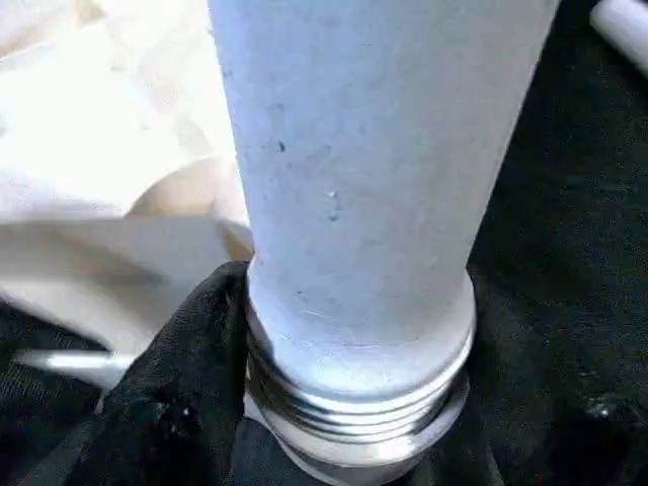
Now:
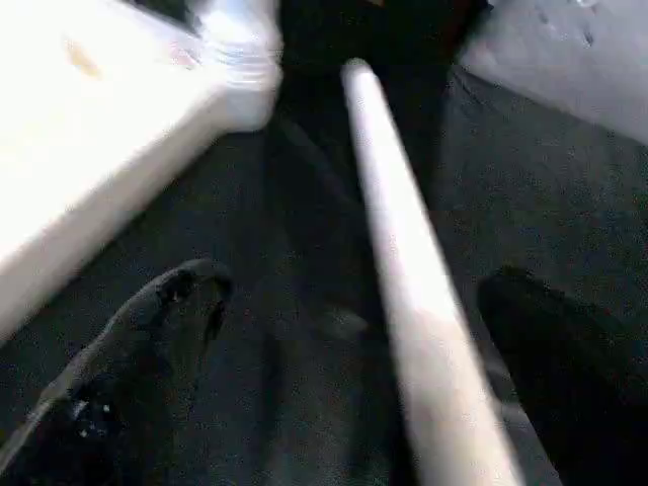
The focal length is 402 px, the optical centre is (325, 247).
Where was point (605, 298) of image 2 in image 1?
out of view
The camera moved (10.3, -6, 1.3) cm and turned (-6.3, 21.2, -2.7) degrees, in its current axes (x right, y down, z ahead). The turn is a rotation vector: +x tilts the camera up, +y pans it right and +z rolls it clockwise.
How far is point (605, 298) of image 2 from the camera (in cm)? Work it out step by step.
Same point in image 1: out of view, so can't triangulate
Depth by eye ≈ 26.4 cm
